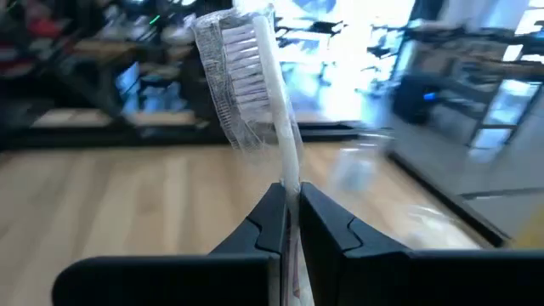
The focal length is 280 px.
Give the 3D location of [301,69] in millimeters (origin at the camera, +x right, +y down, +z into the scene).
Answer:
(474, -1236, 4210)

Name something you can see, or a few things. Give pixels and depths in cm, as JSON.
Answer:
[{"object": "wrapped toothbrush", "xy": [255, 85], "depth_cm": 10.2}]

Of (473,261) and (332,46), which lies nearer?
(473,261)

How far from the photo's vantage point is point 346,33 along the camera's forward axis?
3924 mm

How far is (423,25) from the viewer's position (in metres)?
3.475

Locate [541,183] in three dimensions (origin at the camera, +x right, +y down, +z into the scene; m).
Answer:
(2.262, 0.273, 2.279)

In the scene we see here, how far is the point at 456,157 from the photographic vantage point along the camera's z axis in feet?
8.221

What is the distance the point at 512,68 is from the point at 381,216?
3.187 meters

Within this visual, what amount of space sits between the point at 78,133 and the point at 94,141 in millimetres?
39

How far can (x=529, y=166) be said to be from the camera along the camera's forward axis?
8.240 ft

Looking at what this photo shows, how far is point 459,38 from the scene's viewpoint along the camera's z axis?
3.099m

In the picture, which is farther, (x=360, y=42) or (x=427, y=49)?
(x=360, y=42)

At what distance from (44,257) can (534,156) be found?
3.706 meters

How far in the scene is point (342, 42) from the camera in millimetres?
3972

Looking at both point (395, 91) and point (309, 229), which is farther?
point (395, 91)

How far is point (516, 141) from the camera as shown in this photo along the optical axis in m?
2.910

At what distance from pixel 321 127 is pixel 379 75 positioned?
366.5 cm

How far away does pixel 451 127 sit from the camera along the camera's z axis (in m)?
3.010
